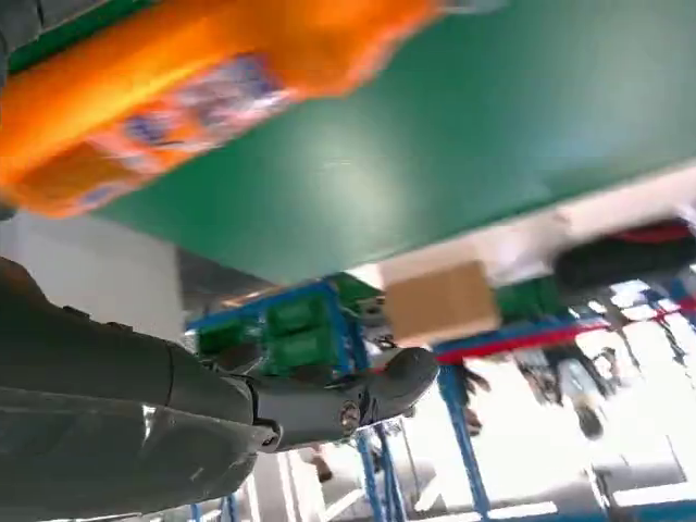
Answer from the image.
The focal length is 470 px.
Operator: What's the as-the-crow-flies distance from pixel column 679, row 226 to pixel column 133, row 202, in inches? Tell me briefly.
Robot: About 39.3 inches, straight-line.
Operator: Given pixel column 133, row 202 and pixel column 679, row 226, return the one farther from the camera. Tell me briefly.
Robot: Pixel column 679, row 226, I'd say.
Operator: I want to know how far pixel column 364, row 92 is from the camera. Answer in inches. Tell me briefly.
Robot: It's 14.5 inches away.
